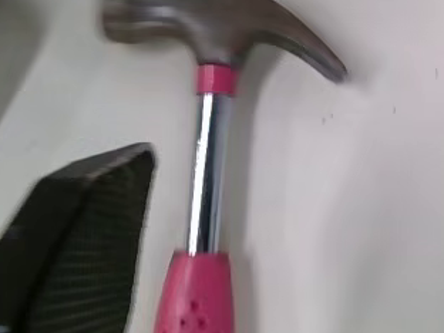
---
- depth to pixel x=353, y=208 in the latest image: 16.1 cm
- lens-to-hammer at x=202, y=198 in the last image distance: 15.8 cm
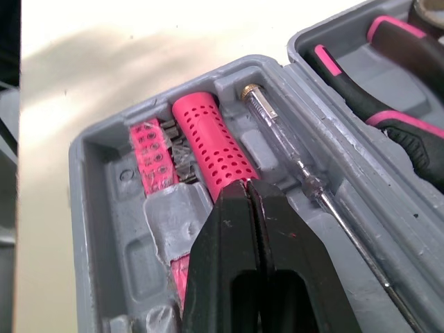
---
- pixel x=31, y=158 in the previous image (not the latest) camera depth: 17.1 cm
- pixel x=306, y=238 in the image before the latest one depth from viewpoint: 16.2 cm
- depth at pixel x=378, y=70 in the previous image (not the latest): 16.2 cm
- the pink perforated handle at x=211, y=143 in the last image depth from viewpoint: 12.3 cm
